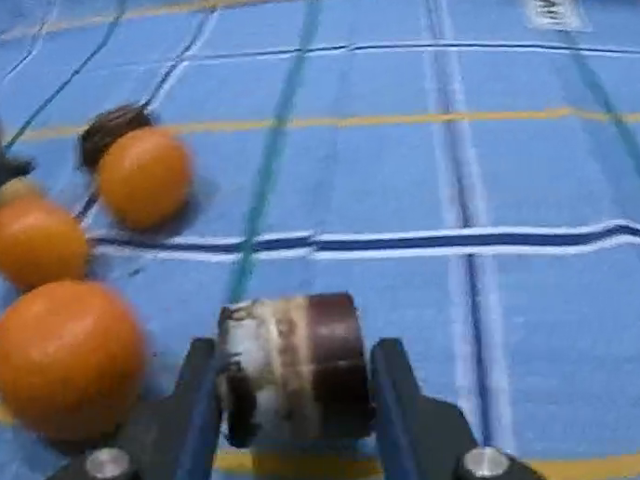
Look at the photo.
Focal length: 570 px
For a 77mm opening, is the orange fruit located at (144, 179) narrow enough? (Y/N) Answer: Y
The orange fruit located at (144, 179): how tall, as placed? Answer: roughly 28mm
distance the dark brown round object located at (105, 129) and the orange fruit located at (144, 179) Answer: roughly 41mm
